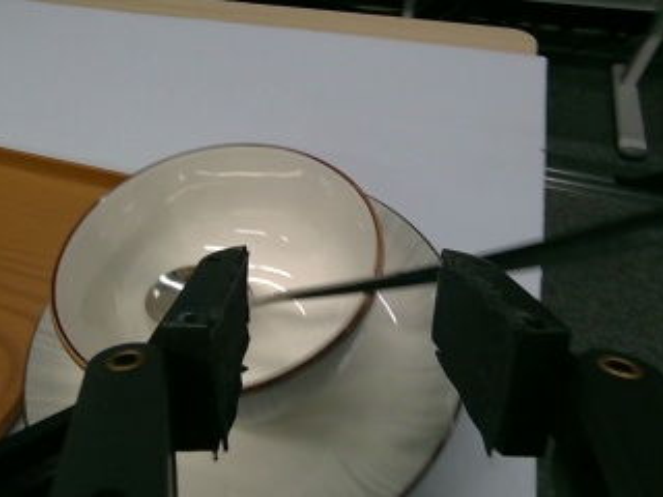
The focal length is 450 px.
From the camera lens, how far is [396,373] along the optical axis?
0.193m

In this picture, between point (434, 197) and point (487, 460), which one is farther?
point (434, 197)

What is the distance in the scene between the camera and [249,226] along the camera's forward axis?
7.89 inches

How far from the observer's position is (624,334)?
1.023 meters

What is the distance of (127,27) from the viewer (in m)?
0.430

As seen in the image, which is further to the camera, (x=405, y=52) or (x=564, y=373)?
(x=405, y=52)

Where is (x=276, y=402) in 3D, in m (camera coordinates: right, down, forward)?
(-0.018, 0.049, 0.142)

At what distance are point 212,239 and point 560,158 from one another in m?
1.471

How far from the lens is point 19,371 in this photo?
19.7 centimetres

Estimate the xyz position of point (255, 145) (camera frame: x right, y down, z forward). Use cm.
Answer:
(-3.3, -4.4, 19.2)

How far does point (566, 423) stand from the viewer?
0.227ft

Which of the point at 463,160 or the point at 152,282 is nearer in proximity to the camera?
the point at 152,282

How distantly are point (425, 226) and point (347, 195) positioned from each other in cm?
9.8

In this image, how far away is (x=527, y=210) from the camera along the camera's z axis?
10.74 inches

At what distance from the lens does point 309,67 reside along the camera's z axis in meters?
0.378

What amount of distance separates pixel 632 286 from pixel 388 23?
960 mm

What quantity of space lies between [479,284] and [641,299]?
1.212 meters

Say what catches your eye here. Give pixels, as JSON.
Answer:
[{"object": "handle", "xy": [398, 276]}]
